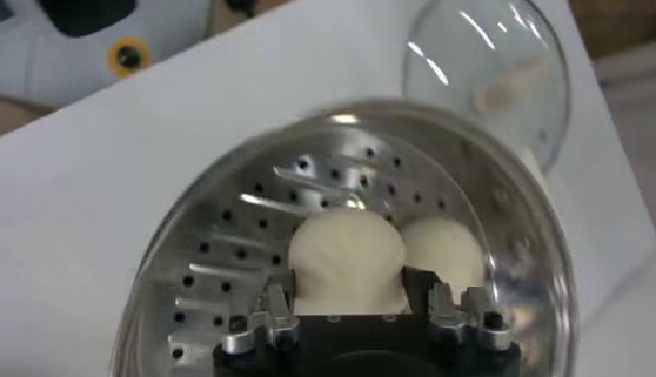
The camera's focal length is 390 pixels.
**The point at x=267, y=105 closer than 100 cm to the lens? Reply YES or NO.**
YES

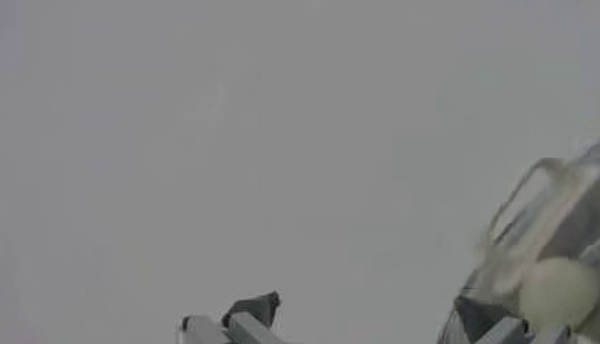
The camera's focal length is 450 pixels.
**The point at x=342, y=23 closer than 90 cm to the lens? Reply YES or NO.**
YES

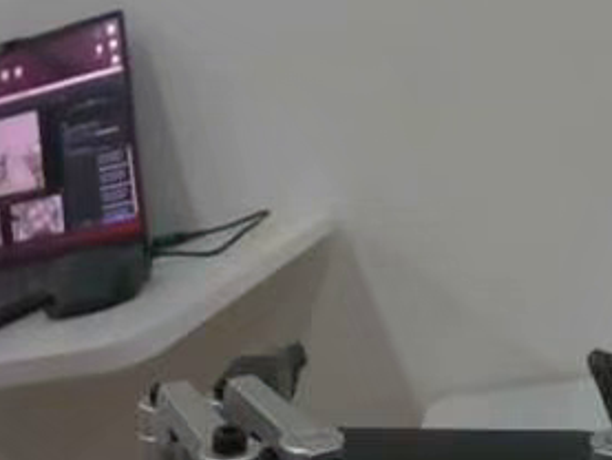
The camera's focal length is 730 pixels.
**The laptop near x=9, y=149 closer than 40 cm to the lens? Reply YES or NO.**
NO

